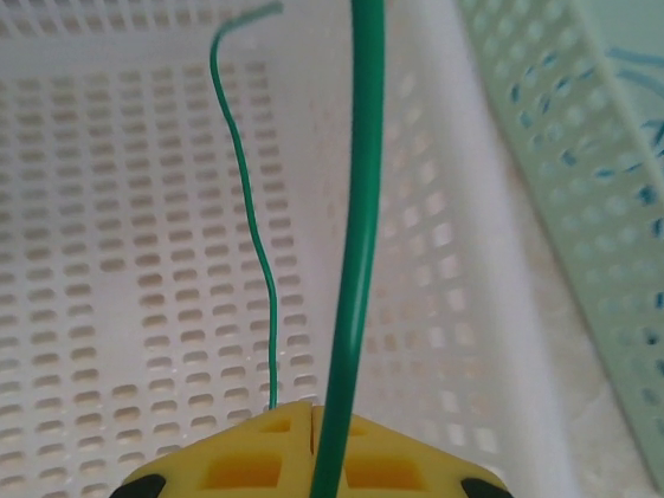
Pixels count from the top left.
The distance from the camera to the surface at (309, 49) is 22.2 cm.
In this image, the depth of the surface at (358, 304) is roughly 5.2 cm.
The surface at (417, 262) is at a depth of 16.6 cm.
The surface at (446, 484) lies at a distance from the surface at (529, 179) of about 22.4 cm.
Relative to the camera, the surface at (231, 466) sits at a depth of 7.1 cm.
